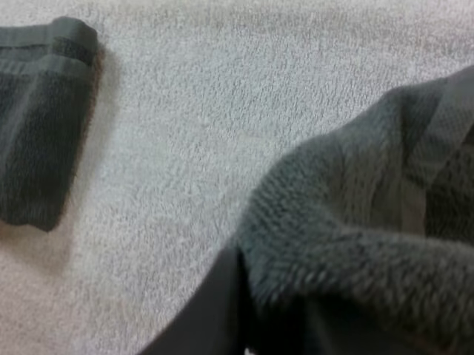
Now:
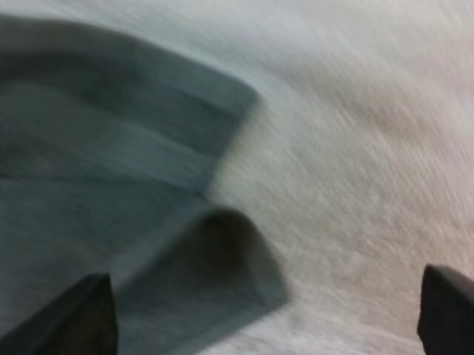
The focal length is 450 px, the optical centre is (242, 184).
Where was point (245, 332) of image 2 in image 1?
out of view
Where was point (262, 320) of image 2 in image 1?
out of view
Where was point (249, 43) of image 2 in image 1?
out of view
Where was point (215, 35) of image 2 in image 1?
out of view
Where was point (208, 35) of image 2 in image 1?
out of view
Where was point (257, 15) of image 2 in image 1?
out of view
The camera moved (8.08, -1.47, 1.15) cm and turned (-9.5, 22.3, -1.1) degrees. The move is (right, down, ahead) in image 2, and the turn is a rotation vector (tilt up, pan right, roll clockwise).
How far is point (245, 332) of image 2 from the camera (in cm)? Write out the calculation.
Match in image 1: out of view, so can't triangulate
Estimated depth ≈ 24.6 cm
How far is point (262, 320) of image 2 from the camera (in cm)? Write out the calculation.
Match in image 1: out of view, so can't triangulate
Estimated depth ≈ 24.6 cm
